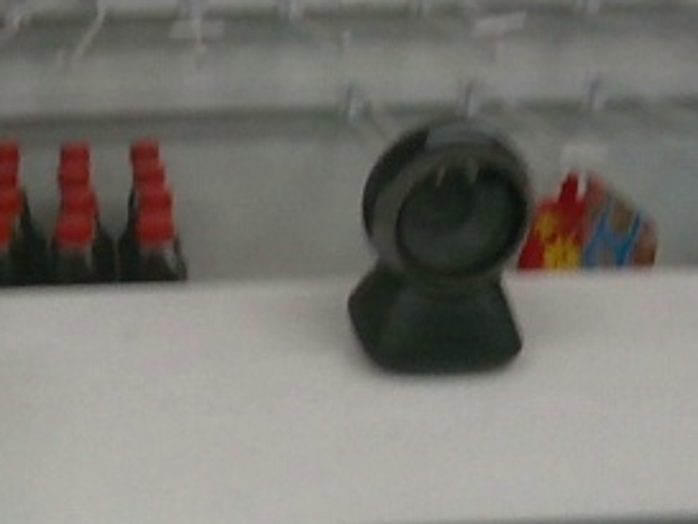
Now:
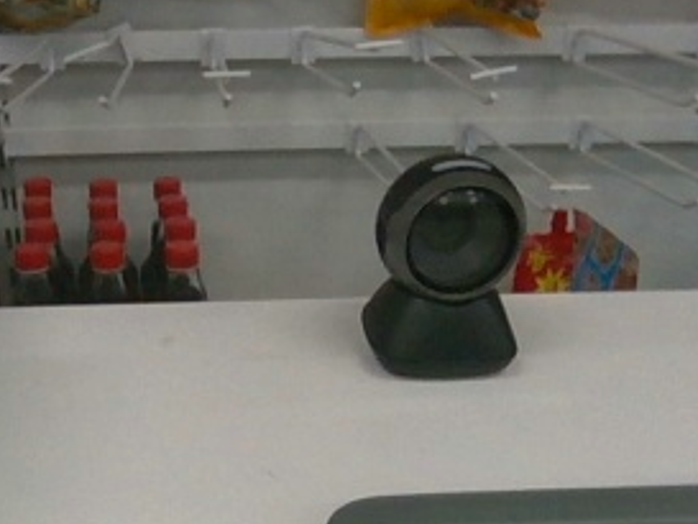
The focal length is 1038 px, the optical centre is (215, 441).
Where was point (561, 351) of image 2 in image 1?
[571, 344]
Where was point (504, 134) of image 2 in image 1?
[512, 89]
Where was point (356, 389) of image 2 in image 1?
[340, 392]
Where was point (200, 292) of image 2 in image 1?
[177, 270]
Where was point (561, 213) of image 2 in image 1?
[572, 178]
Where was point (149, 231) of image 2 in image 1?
[125, 200]
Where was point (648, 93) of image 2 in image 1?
[668, 44]
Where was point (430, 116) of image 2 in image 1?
[430, 71]
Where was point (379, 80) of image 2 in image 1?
[375, 32]
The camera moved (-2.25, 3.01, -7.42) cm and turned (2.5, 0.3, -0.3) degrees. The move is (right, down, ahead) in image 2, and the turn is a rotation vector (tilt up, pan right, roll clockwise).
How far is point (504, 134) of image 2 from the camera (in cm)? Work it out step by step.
Same point in image 1: (512, 89)
Lens distortion: small
Corrected for the turn = (512, 89) rotated by (-2.5, -0.3, 0.3) degrees = (504, 141)
Parallax in y = 141 − 134 = 7 px, too small to triangulate
Estimated depth ≈ 115.4 cm
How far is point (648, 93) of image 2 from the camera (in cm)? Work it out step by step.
Same point in image 1: (668, 44)
Lens distortion: small
Corrected for the turn = (668, 44) rotated by (-2.5, -0.3, 0.3) degrees = (657, 98)
Parallax in x = 657 − 648 = 9 px, too small to triangulate
Estimated depth ≈ 114.0 cm
